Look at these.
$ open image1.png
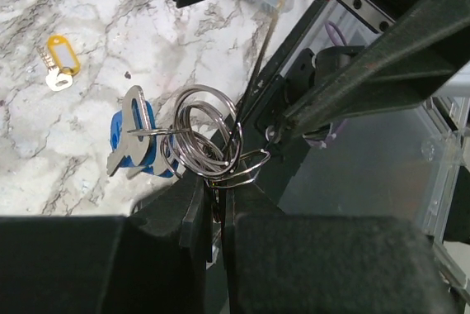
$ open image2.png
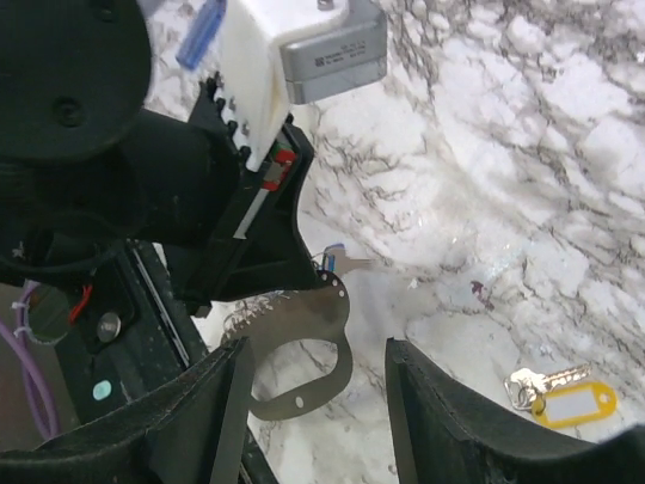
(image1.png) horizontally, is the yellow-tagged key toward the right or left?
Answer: Left.
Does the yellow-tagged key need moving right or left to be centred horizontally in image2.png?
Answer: Left.
